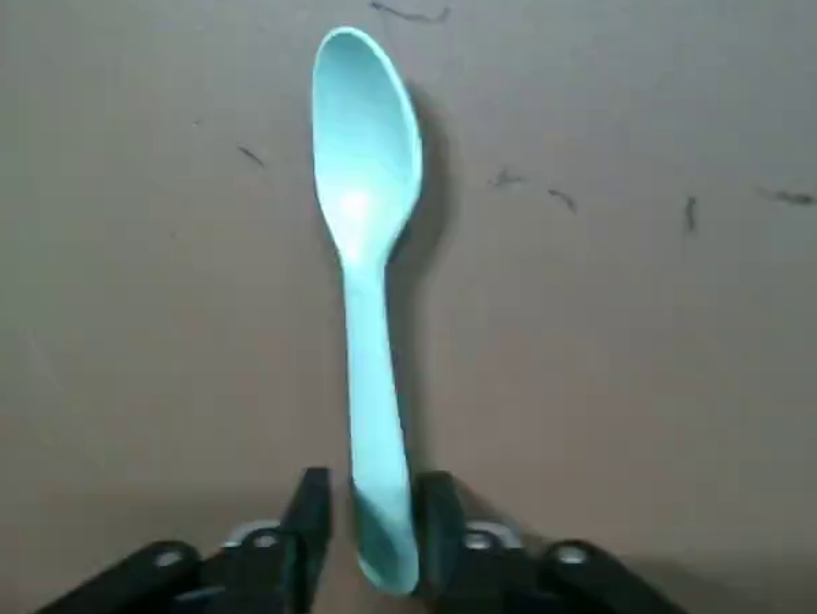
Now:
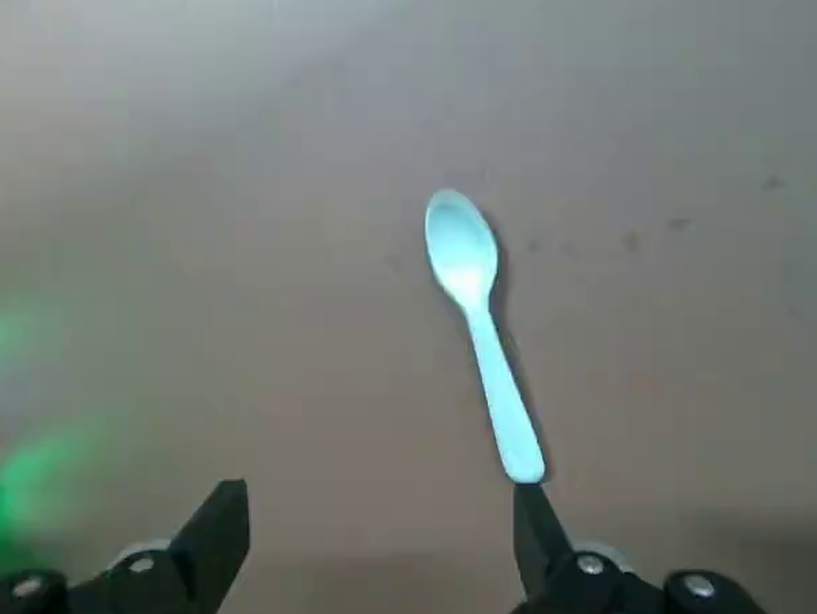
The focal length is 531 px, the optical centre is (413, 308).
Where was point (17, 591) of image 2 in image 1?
on the gripper
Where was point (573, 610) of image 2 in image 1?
on the gripper
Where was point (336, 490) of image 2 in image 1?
[95, 495]
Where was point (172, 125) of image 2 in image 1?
out of view
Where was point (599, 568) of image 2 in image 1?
on the gripper
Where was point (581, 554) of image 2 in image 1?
on the gripper
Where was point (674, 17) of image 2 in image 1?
out of view
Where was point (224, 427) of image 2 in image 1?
out of view
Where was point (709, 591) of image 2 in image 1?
on the gripper
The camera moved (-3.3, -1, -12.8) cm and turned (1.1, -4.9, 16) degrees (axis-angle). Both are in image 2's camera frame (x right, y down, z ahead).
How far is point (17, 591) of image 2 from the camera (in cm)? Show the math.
Match in image 1: it moves with the camera, so can't triangulate
Depth by eye ≈ 9.2 cm
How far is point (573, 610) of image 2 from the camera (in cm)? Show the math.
Match in image 1: it moves with the camera, so can't triangulate
Depth by eye ≈ 8.4 cm
